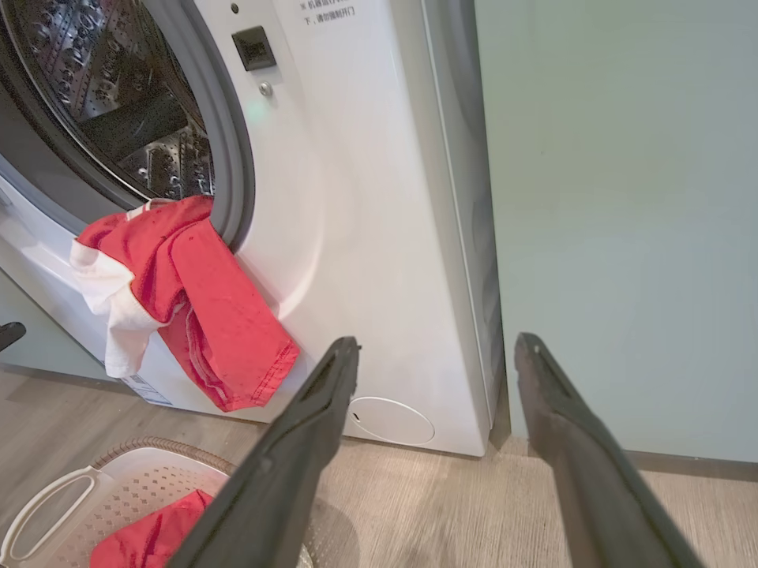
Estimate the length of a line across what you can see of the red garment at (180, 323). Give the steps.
Real size: about 26.1 cm
Edges: (117, 213), (231, 410)
Size in the image = sqrt((231 - 117)^2 + (410 - 213)^2) = 228 px
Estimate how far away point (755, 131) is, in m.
0.187
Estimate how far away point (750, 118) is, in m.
0.184
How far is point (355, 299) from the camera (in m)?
0.333
